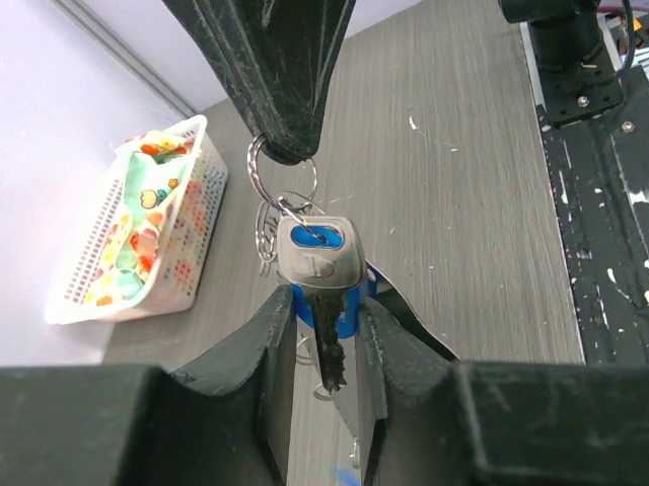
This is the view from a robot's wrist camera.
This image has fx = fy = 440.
- how far away is pixel (497, 339) from the camera in this shot
(A) 22.6 centimeters (B) 68.0 centimeters (C) 39.2 centimeters
- (C) 39.2 centimeters
- Camera-wise, pixel (64, 59) or pixel (514, 443), which is closer?
(A) pixel (514, 443) (B) pixel (64, 59)
- (A) pixel (514, 443)
- Does pixel (318, 284) lie farther from the camera than pixel (18, 295)?
(A) No (B) Yes
- (A) No
